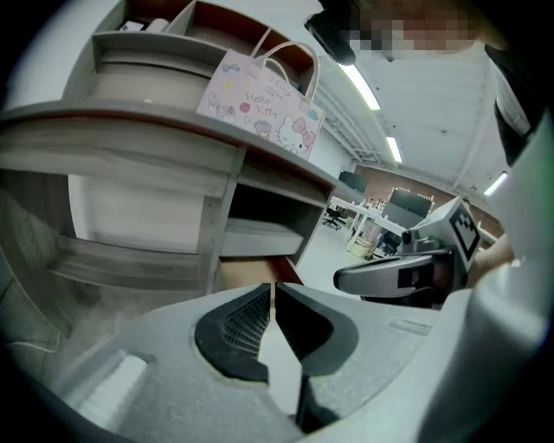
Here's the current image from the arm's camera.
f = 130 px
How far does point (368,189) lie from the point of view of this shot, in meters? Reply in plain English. 4.03 m from the camera.
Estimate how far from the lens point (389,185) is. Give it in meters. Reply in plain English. Close to 3.46 m.
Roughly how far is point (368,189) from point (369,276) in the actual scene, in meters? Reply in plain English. I get 5.24 m.
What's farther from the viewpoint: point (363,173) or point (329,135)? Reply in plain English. The more distant is point (363,173).
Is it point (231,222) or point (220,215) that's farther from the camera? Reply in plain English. It would be point (231,222).
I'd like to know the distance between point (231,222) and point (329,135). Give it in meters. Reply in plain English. Best guess: 4.52 m.
